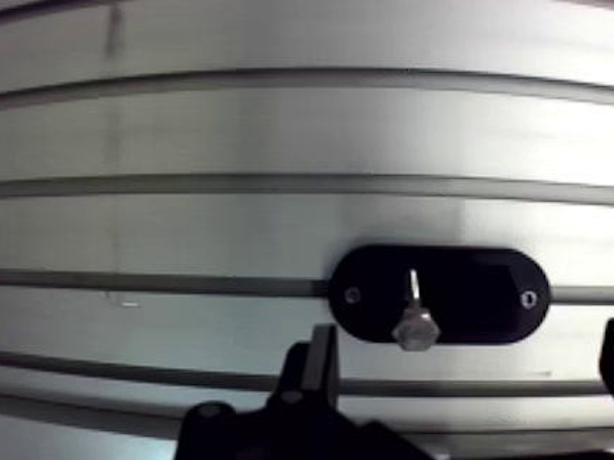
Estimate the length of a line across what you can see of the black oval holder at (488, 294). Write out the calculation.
Physical span ≈ 10.5 cm
Edges: (326, 292), (551, 297)
Span in pixels = √((551 - 326)² + (297 - 292)²) = 225 px
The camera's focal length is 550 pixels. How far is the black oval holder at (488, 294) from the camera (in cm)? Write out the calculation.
Depth = focal length × physical span / span in pixels = 550 × 10.5 / 225 = 25.7 cm
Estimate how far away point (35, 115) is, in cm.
24.3
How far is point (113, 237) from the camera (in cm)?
25.6
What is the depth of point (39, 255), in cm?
25.8
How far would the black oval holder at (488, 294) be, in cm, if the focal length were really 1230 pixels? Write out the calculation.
Depth = focal length × physical span / span in pixels = 1230 × 10.5 / 225 = 57.4 cm
